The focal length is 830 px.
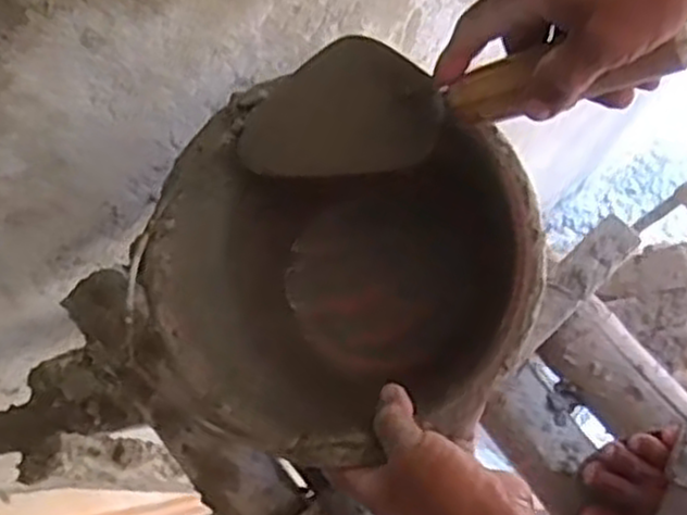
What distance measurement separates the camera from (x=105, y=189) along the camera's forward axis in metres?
0.685

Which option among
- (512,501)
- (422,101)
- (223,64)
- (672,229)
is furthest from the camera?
(672,229)

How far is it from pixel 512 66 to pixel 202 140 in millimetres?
220

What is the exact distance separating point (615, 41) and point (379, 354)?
0.367 m

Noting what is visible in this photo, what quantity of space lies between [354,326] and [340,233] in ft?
0.257

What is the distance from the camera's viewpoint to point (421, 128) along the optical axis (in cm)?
50.6

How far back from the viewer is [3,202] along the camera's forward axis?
60.0 centimetres

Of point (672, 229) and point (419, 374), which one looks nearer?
point (419, 374)

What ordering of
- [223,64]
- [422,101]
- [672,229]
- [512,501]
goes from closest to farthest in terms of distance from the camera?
[512,501] < [422,101] < [223,64] < [672,229]

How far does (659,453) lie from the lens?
0.544 meters

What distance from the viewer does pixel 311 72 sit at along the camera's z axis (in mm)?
504

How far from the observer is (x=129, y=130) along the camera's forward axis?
62.8 cm

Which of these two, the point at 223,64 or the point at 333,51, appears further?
the point at 223,64

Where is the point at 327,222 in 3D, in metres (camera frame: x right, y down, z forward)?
(-0.013, -0.029, 0.689)

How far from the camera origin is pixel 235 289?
0.622 m

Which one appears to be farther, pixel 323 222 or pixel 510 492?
pixel 323 222

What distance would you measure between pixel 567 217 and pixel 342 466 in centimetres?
237.9

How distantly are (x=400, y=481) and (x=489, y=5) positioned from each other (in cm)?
26.0

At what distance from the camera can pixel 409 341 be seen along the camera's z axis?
2.205ft

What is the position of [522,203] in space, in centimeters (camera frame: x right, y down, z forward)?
(10.8, -3.3, 50.1)

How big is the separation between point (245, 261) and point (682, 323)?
1.241 feet

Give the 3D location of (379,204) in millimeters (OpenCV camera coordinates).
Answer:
(30, -43, 686)

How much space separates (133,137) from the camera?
25.22 inches
